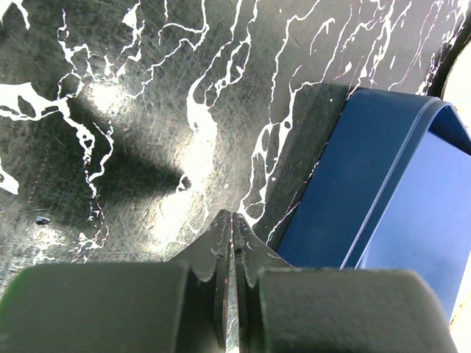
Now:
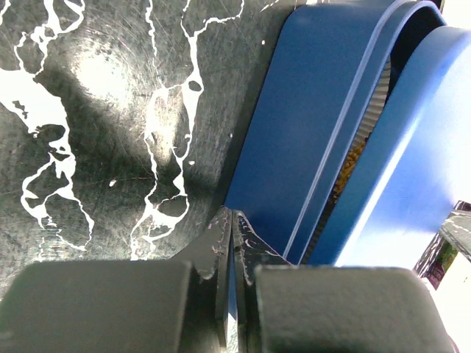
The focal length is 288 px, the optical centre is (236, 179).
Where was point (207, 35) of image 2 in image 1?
[301, 92]
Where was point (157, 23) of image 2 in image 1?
[277, 83]
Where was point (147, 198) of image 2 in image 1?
[242, 200]
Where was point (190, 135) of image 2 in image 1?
[277, 159]
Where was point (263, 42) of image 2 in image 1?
[331, 100]
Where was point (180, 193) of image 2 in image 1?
[261, 201]
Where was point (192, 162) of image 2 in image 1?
[273, 179]
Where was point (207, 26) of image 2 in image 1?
[303, 86]
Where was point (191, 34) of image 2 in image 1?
[293, 91]
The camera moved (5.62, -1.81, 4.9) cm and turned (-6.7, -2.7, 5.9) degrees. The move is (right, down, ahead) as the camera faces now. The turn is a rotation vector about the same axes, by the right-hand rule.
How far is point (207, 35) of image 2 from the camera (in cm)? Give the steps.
Same point in image 1: (301, 92)
Lens distortion: small
With the camera's turn undone = (301, 92) rotated by (6.7, 2.7, -5.9) degrees = (307, 45)
Parallax in x = 307 - 207 = 100 px
Pixels from centre = 307 - 236 = 71 px
Depth = (focal length * move right - pixels from centre * move ahead) / parallax = (288 * 5.62 - 71 * 4.9) / 100 = (1618.56 - 347.9) / 100 = 1270.66 / 100 = 12.7 cm
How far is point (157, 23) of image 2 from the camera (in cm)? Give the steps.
Same point in image 1: (277, 83)
Lens distortion: small
With the camera's turn undone = (277, 83) rotated by (6.7, 2.7, -5.9) degrees = (281, 38)
Parallax in x = 281 - 157 = 124 px
Pixels from centre = 281 - 236 = 45 px
Depth = (focal length * move right - pixels from centre * move ahead) / parallax = (288 * 5.62 - 45 * 4.9) / 124 = (1618.56 - 220.5) / 124 = 1398.06 / 124 = 11.3 cm
